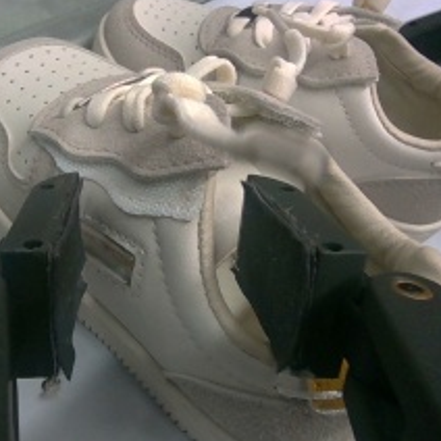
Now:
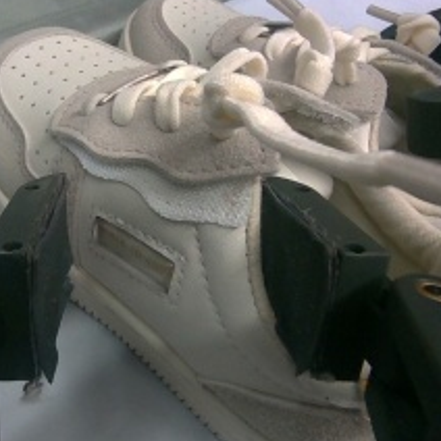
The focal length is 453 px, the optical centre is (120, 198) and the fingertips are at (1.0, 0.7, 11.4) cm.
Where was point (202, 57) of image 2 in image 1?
[193, 56]
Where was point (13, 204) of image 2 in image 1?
[30, 203]
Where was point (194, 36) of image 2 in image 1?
[178, 38]
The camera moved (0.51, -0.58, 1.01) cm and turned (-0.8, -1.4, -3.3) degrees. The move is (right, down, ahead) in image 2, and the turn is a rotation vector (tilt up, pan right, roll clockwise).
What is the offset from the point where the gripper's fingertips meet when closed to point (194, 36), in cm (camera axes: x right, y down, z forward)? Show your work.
Match in image 1: (178, 38)
Lens distortion: small
Without the rotation = (178, 38) rotated by (0.8, 1.4, 3.3) degrees = (199, 34)
Shift in x = 199 − 194 = 5 px, too small to triangulate
Depth ≈ 17.4 cm
Right of the camera = (x − centre x) × depth ÷ focal length = (194 − 120) × 17.4 ÷ 453 = 2.8 cm
Down from the camera = (y − centre y) × depth ÷ focal length = (36 − 198) × 17.4 ÷ 453 = -6.2 cm
Offset = (right, down, depth) − fingertips = (2.8, -6.2, 17.4) − (1.0, 0.7, 11.4) = (1.8, -6.9, 6.0) cm
Between the fingers? no
